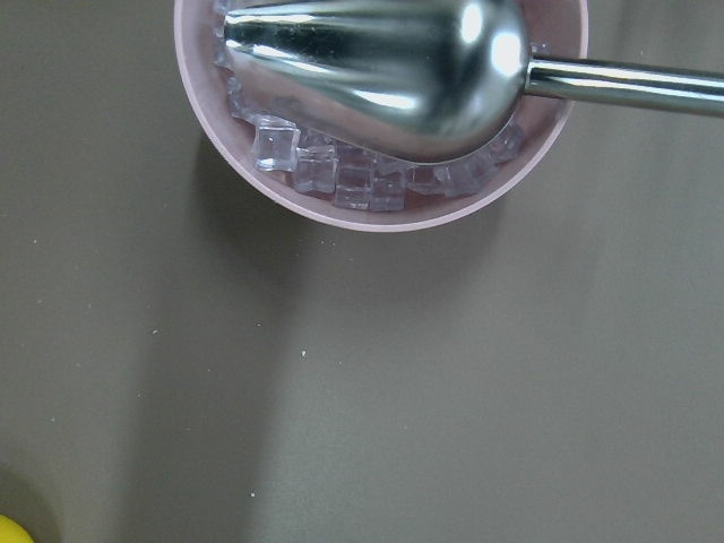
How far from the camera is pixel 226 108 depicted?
28.1cm

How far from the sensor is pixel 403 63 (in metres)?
0.237

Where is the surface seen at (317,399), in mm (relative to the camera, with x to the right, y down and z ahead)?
(-31, 86, 347)

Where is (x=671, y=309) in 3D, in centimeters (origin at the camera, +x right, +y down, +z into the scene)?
(20.8, 2.7, 35.4)

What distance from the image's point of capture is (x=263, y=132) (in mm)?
282

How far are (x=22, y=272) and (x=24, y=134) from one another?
90 millimetres

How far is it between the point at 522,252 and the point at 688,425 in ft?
0.538

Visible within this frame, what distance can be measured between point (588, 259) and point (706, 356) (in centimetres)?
10.5

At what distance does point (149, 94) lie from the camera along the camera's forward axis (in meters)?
0.343

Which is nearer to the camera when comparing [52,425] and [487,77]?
[487,77]

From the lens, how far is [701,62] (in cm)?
35.4

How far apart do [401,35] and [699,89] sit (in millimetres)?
134

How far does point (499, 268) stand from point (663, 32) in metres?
0.196

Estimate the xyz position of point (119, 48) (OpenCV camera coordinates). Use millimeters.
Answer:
(-160, -146, 343)

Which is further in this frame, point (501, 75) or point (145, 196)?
point (145, 196)

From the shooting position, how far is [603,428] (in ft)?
1.156

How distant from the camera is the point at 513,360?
351 millimetres

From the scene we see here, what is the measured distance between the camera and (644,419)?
35.3 cm

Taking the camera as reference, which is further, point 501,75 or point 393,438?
point 393,438

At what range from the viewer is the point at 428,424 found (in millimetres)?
349

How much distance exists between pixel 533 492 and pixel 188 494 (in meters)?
0.230
